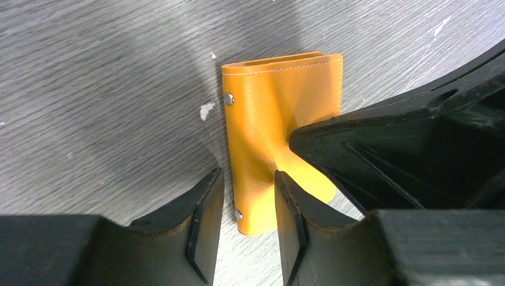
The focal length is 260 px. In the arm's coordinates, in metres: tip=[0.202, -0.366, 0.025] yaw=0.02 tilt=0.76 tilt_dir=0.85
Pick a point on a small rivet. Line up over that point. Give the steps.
Small rivet: pixel (228, 98)
Where the gripper would land: (246, 175)
Error right in the image ≈ -0.011 m
Error up in the image ≈ 0.046 m
Image right, in the arm's axes = (cos(yaw), sin(yaw)) = (cos(0.02), sin(0.02)) = (1.000, 0.020)
Image up, in the arm's axes = (-sin(yaw), cos(yaw)) = (-0.020, 1.000)
Move = error right × image right + error up × image up = -0.011 × (1.000, 0.020) + 0.046 × (-0.020, 1.000) = (-0.012, 0.046) m
Goal = tip + move = (0.202, -0.366) + (-0.012, 0.046) = (0.190, -0.320) m
Length of the move = √((-0.012)² + 0.046²) = 0.048 m
Lined up to begin with (within 0.02 m)? 0.048 ≥ 0.02, so no
